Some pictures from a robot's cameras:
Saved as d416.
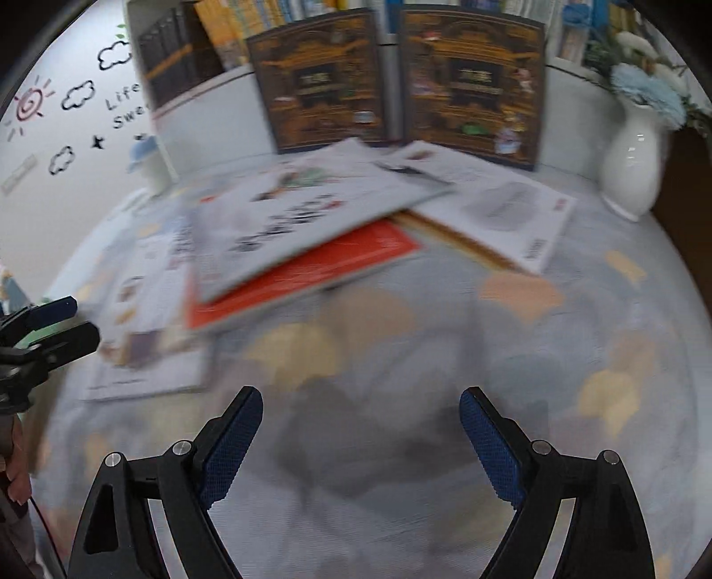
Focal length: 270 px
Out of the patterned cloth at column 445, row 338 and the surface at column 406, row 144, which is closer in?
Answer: the patterned cloth at column 445, row 338
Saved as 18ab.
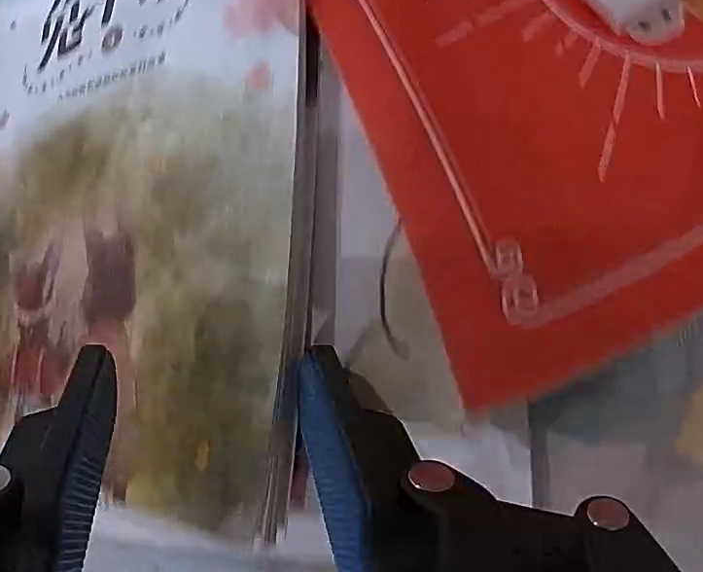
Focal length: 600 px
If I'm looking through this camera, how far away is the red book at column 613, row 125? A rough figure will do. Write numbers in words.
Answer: one hundred seven millimetres
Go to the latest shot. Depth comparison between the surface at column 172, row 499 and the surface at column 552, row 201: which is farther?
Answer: the surface at column 172, row 499
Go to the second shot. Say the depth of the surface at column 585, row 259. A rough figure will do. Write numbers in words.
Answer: one hundred five millimetres
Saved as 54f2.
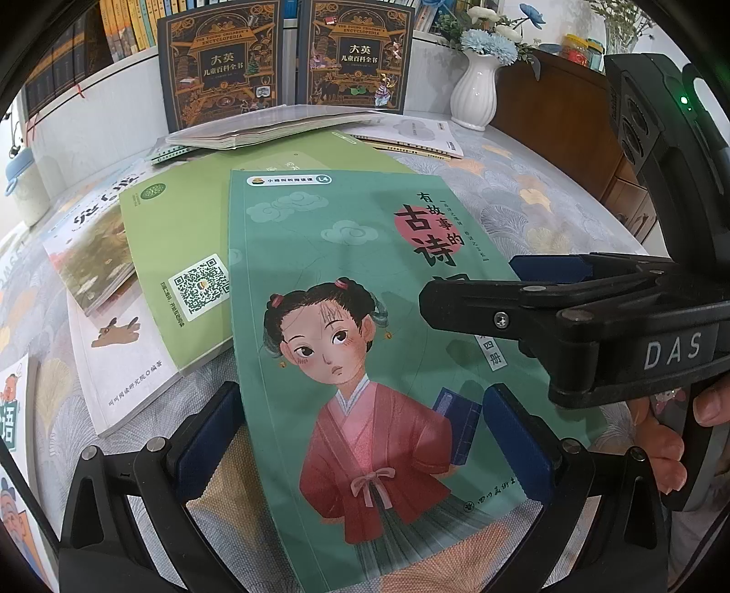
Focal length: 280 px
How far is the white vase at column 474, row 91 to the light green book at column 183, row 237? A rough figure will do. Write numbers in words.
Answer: five hundred forty-five millimetres
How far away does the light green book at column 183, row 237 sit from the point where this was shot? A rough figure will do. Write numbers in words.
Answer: one hundred twenty-nine millimetres
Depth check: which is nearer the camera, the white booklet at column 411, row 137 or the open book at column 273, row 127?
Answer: the open book
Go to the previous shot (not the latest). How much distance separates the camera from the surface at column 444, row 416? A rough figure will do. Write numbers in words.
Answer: one hundred twenty-one millimetres
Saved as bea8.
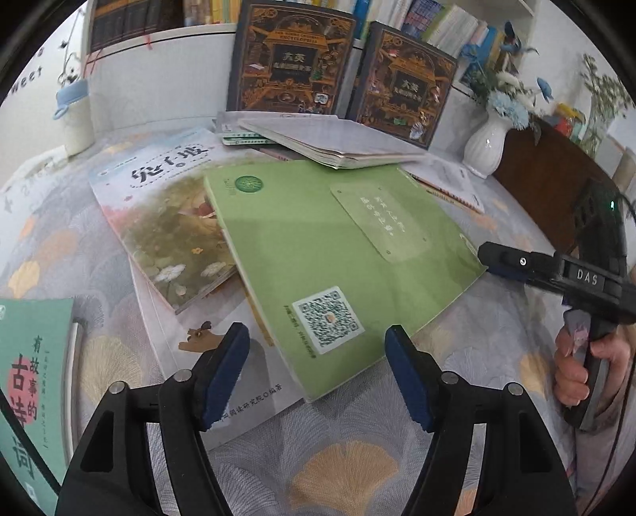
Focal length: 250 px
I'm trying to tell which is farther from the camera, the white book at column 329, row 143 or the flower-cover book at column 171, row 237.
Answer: the white book
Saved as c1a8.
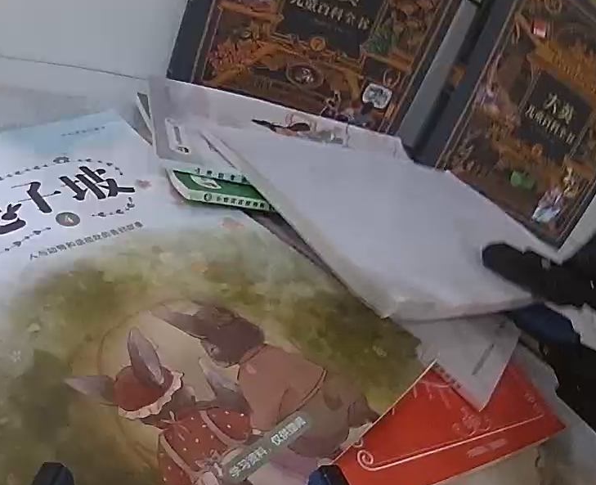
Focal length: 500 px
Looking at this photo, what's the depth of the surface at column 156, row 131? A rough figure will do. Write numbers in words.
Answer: two hundred sixty-eight millimetres
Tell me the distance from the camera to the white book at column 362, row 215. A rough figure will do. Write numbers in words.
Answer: two hundred fifty millimetres
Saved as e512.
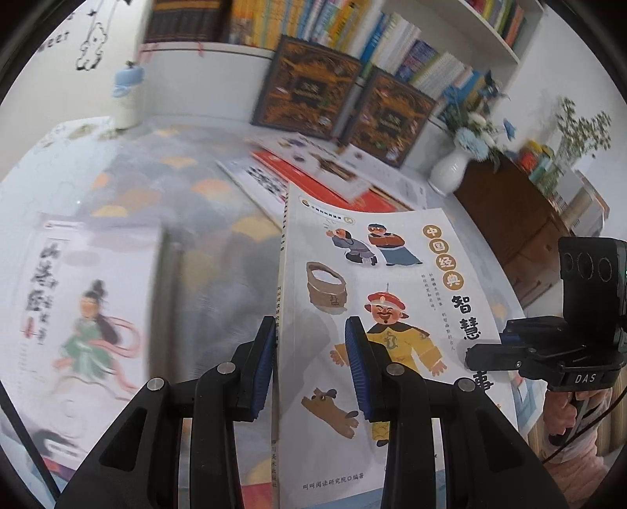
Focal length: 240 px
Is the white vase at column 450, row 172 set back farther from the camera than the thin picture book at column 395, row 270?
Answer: yes
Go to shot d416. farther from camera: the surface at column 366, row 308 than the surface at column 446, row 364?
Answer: yes
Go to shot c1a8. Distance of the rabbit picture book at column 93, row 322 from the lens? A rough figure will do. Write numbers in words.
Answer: one hundred fifty-three millimetres
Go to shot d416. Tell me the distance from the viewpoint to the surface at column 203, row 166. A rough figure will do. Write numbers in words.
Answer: four hundred seventy millimetres
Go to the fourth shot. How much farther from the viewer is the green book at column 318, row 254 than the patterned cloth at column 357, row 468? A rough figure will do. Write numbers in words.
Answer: fifty-six millimetres
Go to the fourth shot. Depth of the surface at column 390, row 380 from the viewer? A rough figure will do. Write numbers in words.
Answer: one hundred twenty-three millimetres
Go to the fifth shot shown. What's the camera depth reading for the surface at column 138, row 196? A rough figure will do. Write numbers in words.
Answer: two hundred twenty-three millimetres
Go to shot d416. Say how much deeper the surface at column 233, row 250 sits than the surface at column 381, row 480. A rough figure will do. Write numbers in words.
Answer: eighty-one millimetres
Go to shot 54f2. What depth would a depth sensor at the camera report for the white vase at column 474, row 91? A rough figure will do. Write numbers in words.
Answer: three hundred eighty-two millimetres
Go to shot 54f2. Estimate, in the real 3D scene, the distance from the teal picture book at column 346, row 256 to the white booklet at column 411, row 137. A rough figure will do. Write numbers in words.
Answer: two hundred forty millimetres
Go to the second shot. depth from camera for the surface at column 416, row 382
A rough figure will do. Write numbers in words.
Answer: one hundred twenty-two millimetres
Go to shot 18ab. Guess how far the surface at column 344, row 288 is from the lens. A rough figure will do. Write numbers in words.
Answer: one hundred thirty-one millimetres
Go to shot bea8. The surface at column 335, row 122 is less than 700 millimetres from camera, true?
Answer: yes
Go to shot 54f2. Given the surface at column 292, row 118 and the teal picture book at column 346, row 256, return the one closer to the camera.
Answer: the teal picture book at column 346, row 256
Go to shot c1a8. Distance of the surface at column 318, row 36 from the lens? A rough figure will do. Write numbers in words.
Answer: three hundred eighty-two millimetres
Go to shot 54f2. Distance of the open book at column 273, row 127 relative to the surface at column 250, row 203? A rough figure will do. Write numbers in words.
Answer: one hundred three millimetres
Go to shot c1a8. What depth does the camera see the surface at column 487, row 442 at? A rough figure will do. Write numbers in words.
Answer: one hundred ninety-one millimetres
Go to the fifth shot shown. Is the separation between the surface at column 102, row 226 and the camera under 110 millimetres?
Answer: no
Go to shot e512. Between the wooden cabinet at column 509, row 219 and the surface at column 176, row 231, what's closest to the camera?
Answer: the surface at column 176, row 231
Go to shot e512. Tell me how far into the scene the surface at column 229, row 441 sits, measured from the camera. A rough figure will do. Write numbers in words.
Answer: forty-eight millimetres
